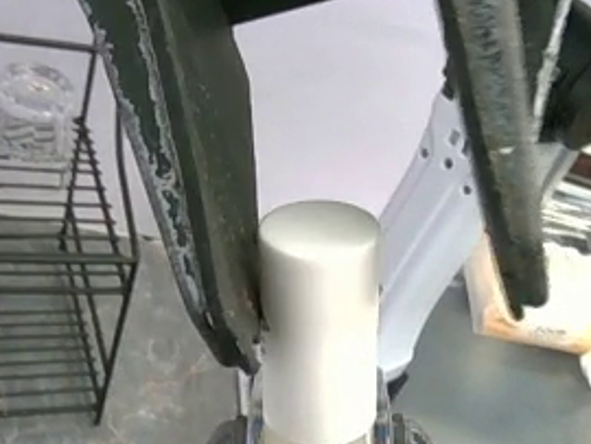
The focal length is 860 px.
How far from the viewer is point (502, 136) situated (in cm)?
9.5

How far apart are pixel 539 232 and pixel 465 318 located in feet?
2.647

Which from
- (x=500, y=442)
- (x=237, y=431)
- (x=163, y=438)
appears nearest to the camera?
(x=237, y=431)

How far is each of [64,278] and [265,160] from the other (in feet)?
0.764

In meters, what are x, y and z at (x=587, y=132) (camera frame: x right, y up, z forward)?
(0.153, 0.047, 0.452)

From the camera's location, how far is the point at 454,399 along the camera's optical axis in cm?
78.4

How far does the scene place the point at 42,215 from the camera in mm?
805

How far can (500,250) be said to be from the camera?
9.9 centimetres

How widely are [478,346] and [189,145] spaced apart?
79.0 centimetres

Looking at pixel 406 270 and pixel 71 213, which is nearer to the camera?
pixel 406 270

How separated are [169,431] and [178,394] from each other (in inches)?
1.56

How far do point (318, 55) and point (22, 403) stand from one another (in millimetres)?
400

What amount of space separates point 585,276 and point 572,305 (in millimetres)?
48

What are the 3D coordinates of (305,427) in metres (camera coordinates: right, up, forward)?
(0.001, -0.027, 0.109)

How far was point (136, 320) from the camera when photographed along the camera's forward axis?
0.741 m

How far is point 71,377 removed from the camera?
670mm

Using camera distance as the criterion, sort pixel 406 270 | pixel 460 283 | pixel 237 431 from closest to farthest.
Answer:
1. pixel 237 431
2. pixel 406 270
3. pixel 460 283

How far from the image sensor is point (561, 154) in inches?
17.95

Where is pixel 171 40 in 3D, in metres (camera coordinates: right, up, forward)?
(-0.014, 0.021, 0.105)

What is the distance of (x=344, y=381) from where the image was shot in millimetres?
108

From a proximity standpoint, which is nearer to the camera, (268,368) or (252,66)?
(268,368)

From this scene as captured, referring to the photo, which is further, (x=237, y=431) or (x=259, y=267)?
(x=237, y=431)

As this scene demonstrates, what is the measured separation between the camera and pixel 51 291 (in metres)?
0.713
